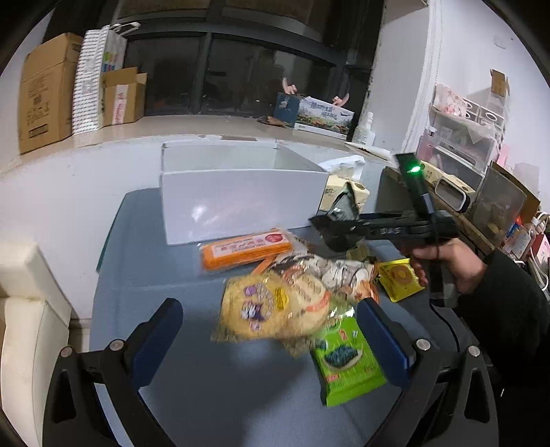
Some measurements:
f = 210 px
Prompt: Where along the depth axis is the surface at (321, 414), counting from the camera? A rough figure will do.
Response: 15 cm

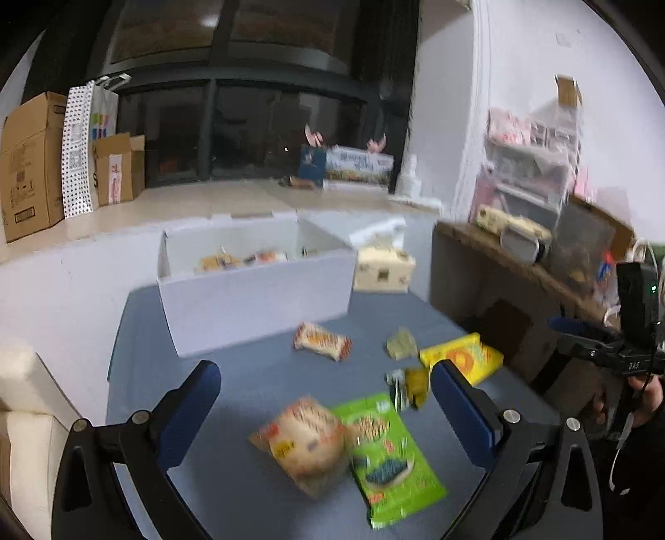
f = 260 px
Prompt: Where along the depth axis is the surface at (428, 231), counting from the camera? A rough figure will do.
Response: 76 cm

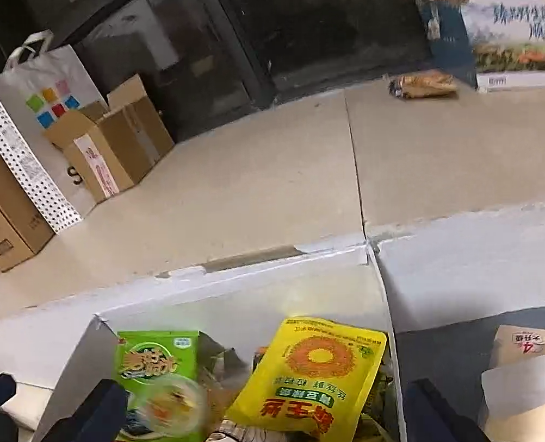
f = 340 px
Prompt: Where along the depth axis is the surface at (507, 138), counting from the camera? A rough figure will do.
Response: 28 cm

